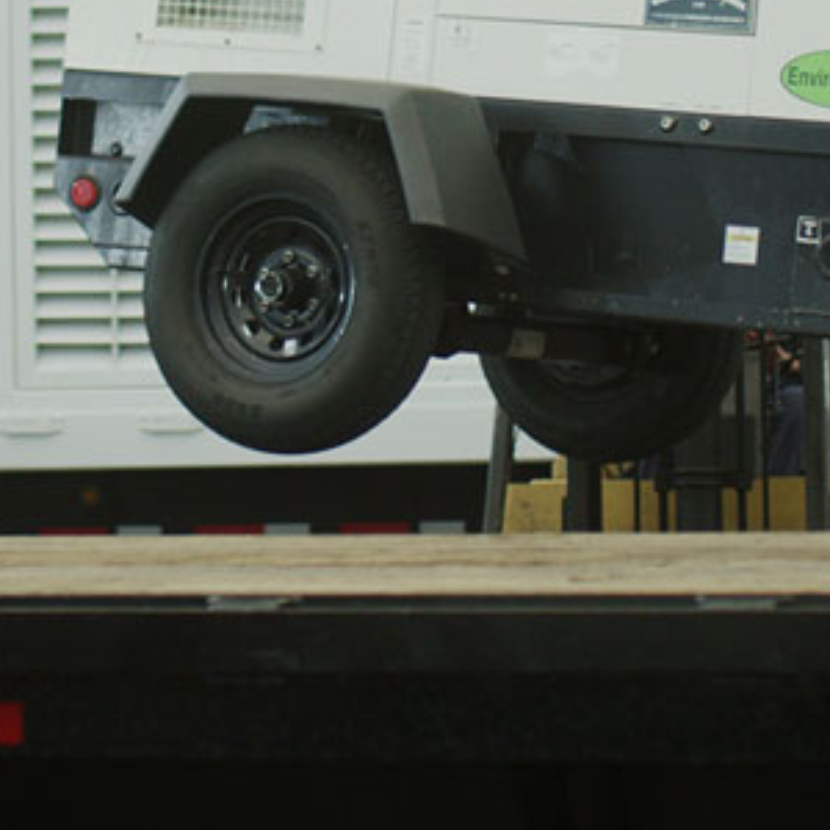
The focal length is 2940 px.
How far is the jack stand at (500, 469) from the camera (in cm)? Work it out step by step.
Edge pixels: (506, 412), (491, 534)
Real size ≈ 29.6 cm
Apparent size = √((506 − 491)² + (534 − 412)²) = 123 px
Depth = focal length × real size / apparent size = 2940 × 29.6 / 123 = 707.5 cm
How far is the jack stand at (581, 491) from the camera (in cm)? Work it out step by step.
Edge pixels: (583, 460), (582, 533)
Real size ≈ 18.3 cm
Apparent size = √((583 − 582)² + (533 − 460)²) = 73 px
Depth = focal length × real size / apparent size = 2940 × 18.3 / 73 = 737.0 cm
